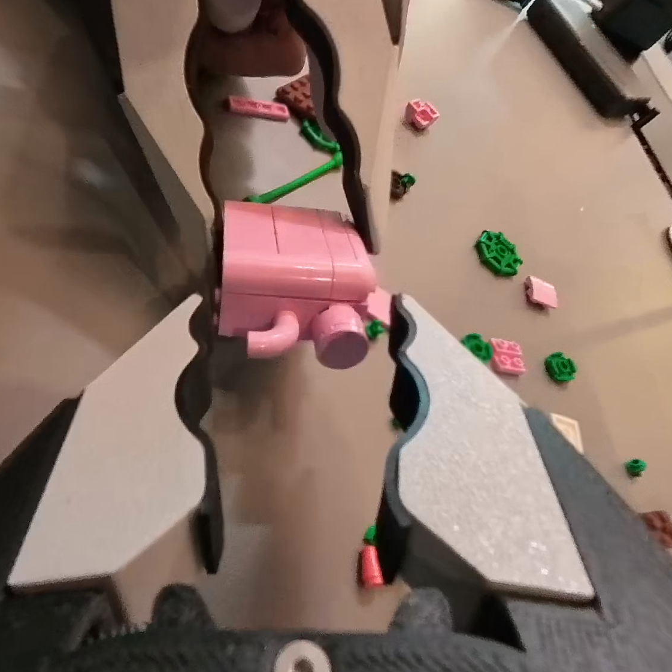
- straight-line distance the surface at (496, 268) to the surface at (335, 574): 18.0 centimetres
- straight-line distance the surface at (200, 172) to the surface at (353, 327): 6.8 centimetres
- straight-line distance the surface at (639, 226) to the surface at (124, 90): 37.0 centimetres
